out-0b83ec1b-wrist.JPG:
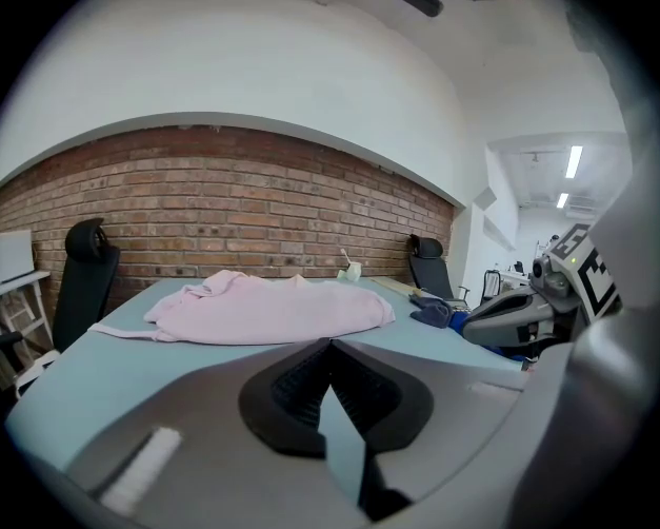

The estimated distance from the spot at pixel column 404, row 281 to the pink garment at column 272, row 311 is 103.3cm.
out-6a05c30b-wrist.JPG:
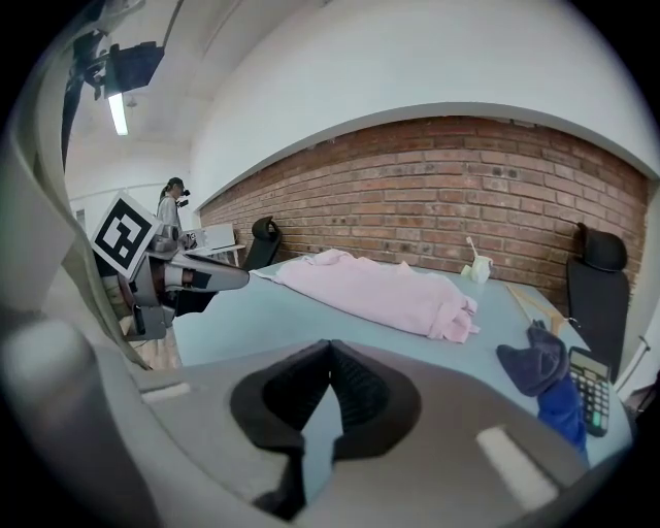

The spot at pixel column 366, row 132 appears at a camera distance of 63.8cm.
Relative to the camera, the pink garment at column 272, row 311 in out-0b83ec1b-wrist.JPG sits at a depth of 39.5cm.
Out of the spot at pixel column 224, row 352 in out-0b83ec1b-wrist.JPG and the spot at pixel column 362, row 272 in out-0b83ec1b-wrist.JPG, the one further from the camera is the spot at pixel column 362, row 272 in out-0b83ec1b-wrist.JPG.
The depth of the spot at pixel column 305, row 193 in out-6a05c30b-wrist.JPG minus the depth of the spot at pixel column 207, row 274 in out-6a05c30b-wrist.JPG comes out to 79.7cm.
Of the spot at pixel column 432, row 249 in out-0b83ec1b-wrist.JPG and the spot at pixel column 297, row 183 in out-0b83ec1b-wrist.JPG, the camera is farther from the spot at pixel column 432, row 249 in out-0b83ec1b-wrist.JPG.
